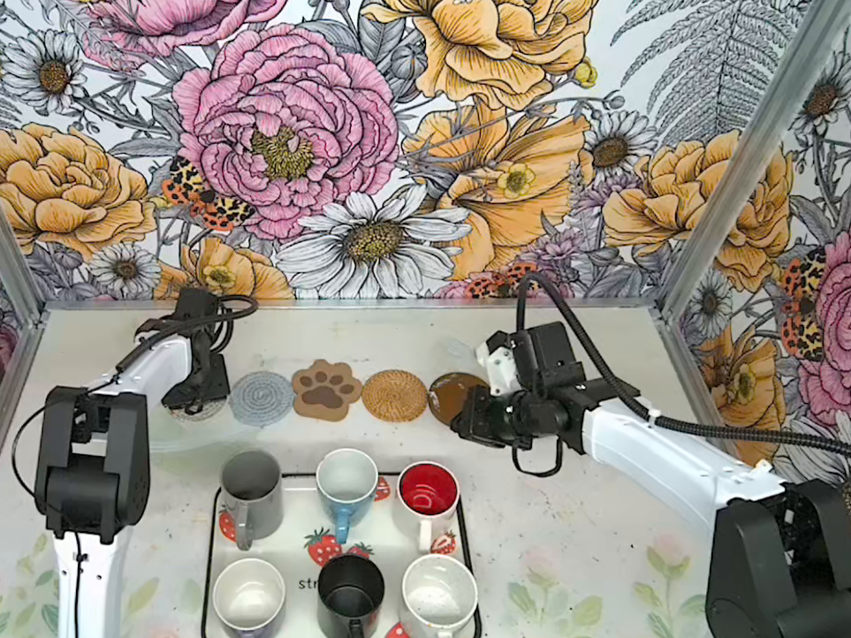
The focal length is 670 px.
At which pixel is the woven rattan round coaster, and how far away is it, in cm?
(397, 397), 111.2 cm
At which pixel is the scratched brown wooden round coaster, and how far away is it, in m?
(448, 391), 1.120 m
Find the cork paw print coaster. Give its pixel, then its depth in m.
(320, 391), 1.119 m
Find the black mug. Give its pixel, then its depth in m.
(350, 588), 0.879 m
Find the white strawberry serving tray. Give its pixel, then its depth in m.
(270, 600), 0.872 m
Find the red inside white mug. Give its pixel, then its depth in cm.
(430, 492), 95.8 cm
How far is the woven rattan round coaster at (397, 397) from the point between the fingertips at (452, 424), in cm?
19.2
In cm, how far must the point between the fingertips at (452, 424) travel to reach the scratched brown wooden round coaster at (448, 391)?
19.5
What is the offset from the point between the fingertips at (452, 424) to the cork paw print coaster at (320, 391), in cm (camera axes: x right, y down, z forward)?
-18.4, -3.8, 18.8
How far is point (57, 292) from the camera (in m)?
1.275
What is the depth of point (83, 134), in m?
1.025
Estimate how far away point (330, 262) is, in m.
1.221
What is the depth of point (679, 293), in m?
1.253
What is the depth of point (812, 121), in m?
0.935
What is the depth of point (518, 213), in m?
1.143
